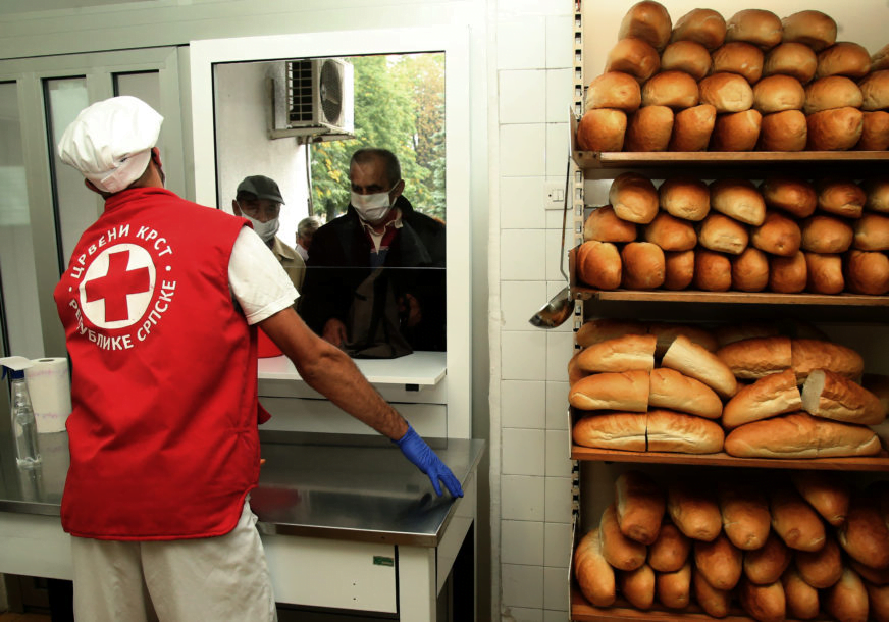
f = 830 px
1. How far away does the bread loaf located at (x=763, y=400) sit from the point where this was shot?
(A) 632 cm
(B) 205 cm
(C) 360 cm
(B) 205 cm
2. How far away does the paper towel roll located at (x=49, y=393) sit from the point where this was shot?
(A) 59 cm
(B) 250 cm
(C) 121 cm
(B) 250 cm
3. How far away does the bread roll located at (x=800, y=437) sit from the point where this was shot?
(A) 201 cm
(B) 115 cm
(A) 201 cm
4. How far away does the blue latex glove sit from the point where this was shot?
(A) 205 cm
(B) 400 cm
(A) 205 cm
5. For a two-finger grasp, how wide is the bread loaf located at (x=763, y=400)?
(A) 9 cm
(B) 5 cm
(A) 9 cm
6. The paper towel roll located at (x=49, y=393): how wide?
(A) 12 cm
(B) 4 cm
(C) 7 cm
(A) 12 cm
